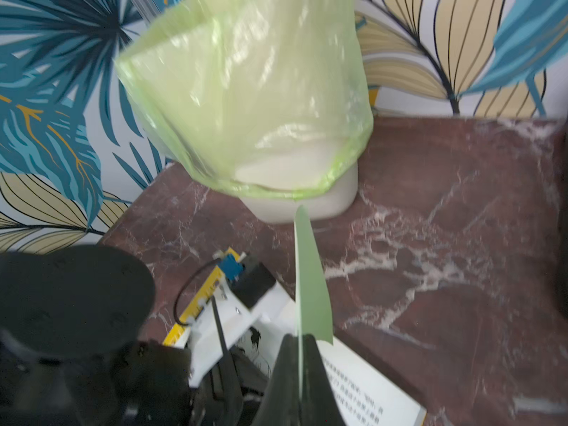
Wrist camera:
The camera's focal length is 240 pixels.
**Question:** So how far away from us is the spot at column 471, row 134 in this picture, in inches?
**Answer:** About 13.8 in

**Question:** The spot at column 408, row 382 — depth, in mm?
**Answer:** About 229 mm

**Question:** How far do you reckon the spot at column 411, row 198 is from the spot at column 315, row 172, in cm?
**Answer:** About 15.7 cm

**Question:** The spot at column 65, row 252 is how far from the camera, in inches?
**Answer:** About 5.1 in

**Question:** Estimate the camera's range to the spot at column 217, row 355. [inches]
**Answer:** About 7.3 in

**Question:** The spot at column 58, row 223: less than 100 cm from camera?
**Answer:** Yes

